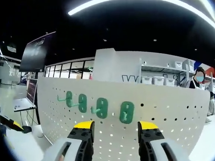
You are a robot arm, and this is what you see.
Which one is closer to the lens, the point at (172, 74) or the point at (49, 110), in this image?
point at (49, 110)
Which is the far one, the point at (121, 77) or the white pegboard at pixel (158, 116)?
point at (121, 77)
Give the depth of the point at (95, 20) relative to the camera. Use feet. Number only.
6
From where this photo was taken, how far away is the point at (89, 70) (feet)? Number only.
12
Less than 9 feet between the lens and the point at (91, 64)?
No
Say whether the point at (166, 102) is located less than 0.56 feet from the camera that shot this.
Yes
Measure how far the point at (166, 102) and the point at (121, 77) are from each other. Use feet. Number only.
8
